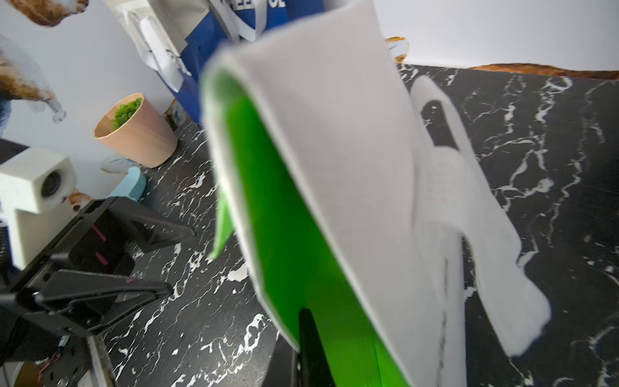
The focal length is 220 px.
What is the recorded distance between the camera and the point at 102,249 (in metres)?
0.189

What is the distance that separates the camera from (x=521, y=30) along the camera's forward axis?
0.344 meters

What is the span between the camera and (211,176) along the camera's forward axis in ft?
1.525

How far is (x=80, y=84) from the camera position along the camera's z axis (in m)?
0.486

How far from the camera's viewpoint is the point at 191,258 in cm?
37.6

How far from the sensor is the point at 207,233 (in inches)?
15.43

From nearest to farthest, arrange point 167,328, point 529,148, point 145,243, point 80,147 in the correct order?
1. point 145,243
2. point 529,148
3. point 167,328
4. point 80,147

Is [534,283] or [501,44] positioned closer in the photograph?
[534,283]

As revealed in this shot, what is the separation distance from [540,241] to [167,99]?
822mm

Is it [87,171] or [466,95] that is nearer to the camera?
[466,95]

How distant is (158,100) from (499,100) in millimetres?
771

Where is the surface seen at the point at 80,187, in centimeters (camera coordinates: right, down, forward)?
(-60.1, -1.5, 55.3)

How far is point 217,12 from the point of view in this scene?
0.400m

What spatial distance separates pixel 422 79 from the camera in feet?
1.352

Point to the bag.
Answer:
(335, 166)

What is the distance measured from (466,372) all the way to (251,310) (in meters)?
0.245

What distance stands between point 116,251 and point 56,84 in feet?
1.725

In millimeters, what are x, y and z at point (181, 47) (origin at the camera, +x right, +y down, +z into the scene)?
(-212, -226, 357)
